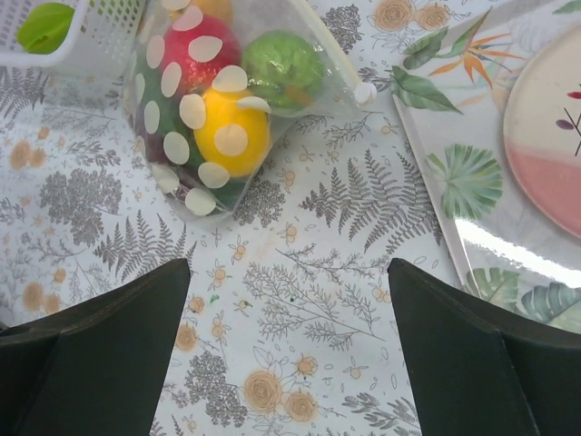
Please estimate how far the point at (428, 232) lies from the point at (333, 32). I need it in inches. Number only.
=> 9.5
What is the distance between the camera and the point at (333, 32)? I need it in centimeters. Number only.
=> 39.0
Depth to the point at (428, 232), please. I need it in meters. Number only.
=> 0.327
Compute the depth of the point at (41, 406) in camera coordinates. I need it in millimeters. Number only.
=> 65
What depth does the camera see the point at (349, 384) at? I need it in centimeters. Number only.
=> 33.1
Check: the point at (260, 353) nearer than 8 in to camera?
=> No
